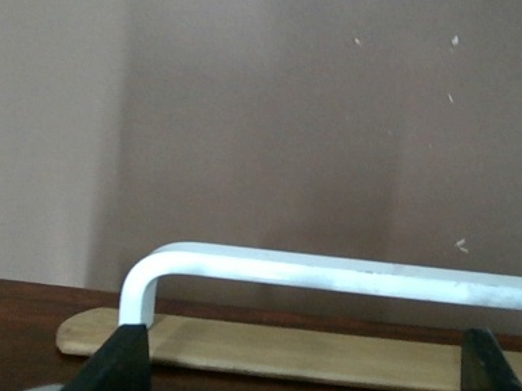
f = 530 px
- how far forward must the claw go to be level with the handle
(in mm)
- 14 mm.
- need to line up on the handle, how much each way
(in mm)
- Left 39 mm, up 26 mm.
